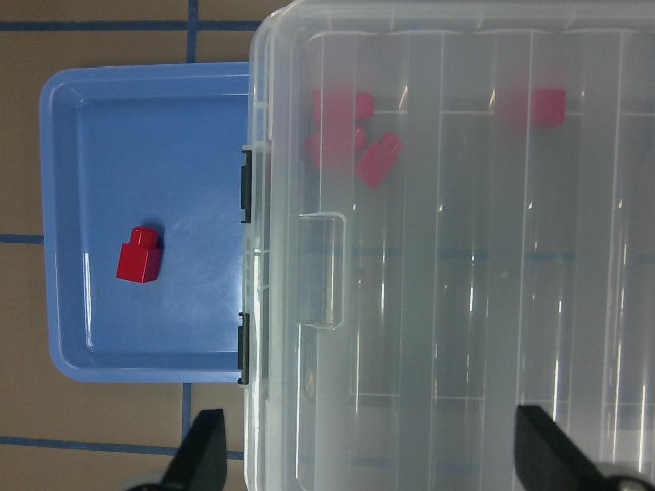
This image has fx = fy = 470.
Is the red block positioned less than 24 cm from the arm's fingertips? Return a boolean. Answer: false
